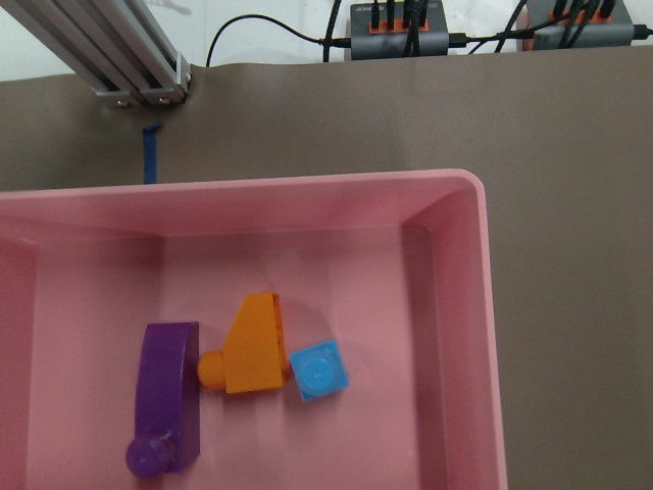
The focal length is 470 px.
<question>Say the depth of pixel (590,217).</question>
<answer>35.0 centimetres</answer>
<question>Say the depth of pixel (448,267).</question>
<answer>31.5 centimetres</answer>
<question>Say the depth of pixel (329,408).</question>
<answer>33.6 centimetres</answer>
<question>Say the depth of pixel (551,58).</question>
<answer>37.0 centimetres</answer>
<question>Say the depth of pixel (50,472).</question>
<answer>33.9 centimetres</answer>
<question>Say the depth of pixel (16,349).</question>
<answer>33.7 centimetres</answer>
<question>Find the distance between pixel (232,193) and the camera.</question>
<answer>27.1 centimetres</answer>
